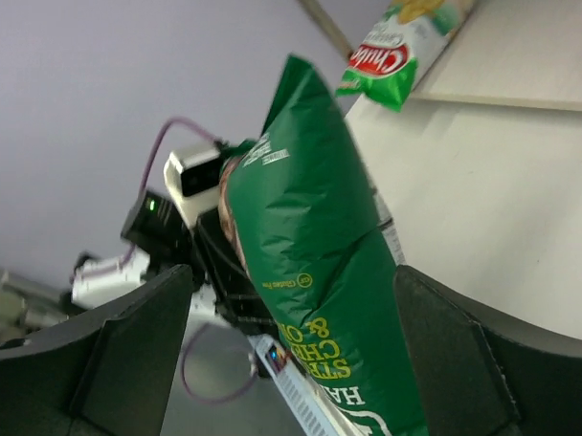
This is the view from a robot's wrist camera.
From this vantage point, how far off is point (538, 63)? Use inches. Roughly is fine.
Around 19 inches
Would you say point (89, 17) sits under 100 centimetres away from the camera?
Yes
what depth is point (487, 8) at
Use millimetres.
Around 603 millimetres
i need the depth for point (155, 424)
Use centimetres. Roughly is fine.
Around 11 centimetres
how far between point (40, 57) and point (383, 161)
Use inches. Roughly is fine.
Around 24 inches
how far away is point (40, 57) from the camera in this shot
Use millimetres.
Around 616 millimetres
